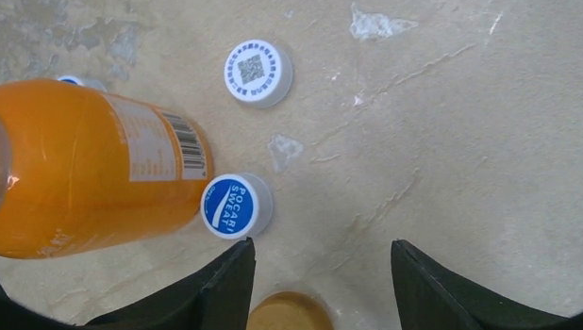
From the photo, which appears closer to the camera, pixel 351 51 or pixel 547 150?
pixel 547 150

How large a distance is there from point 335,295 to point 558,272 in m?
0.091

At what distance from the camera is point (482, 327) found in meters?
0.065

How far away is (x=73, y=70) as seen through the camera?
0.790ft

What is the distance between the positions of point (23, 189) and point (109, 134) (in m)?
0.031

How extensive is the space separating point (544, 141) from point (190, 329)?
14.7 centimetres

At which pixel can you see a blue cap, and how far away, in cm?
(236, 206), 18.5 cm

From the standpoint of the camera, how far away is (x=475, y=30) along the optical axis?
16.4 centimetres

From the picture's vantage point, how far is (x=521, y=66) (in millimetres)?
158

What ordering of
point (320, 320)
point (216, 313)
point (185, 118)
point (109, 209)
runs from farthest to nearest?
point (185, 118)
point (320, 320)
point (109, 209)
point (216, 313)

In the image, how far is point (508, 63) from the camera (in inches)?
6.28

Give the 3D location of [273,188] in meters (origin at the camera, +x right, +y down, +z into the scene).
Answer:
(-0.008, 0.011, 0.195)

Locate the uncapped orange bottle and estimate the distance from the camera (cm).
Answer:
(82, 172), 13.6 cm

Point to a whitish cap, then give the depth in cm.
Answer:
[258, 73], 18.5 cm

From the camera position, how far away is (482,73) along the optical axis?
16.3cm

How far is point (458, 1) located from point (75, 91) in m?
0.154

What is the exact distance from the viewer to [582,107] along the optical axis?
149 millimetres

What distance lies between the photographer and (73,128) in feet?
0.447

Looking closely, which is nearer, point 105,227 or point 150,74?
point 105,227

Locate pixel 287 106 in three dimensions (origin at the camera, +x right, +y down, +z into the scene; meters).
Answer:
(-0.002, -0.028, 0.194)
